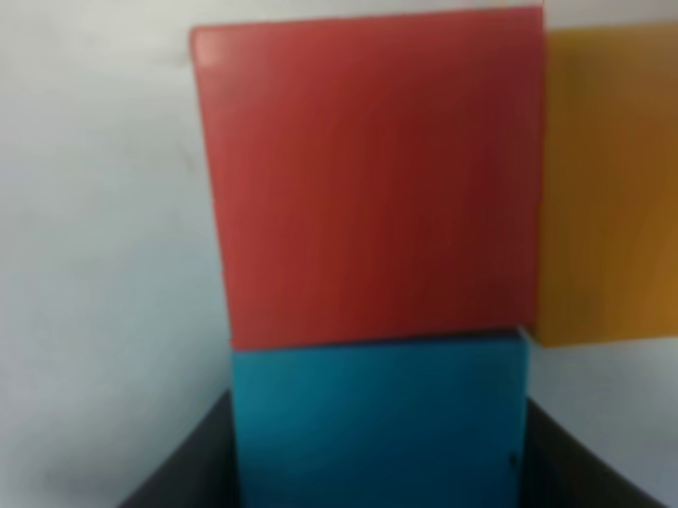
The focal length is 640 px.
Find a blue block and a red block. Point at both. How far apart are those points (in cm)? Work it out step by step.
Blue block: at (375, 418), depth ≈ 9.3 cm
Red block: at (371, 176), depth ≈ 8.5 cm
Difference across the image ≈ 3.4 cm
Depth difference = 9.3 − 8.5 = 0.8 cm
Straight-line distance = √(difference across the image² + depth difference²) = √(3.4² + 0.8²) = 3.5 cm
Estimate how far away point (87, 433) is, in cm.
10.0
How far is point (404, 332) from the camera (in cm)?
9.1
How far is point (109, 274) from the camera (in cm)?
11.4
